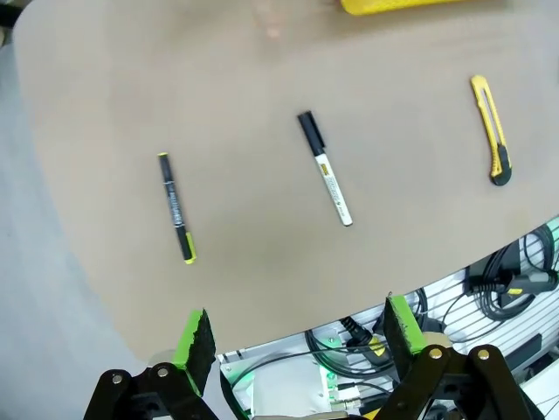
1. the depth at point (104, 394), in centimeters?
8.0 cm
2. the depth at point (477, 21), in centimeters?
29.9 cm
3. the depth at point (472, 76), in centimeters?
31.7 cm
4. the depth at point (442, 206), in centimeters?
35.5 cm
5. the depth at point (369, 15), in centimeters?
30.5 cm
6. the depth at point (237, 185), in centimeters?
35.2 cm
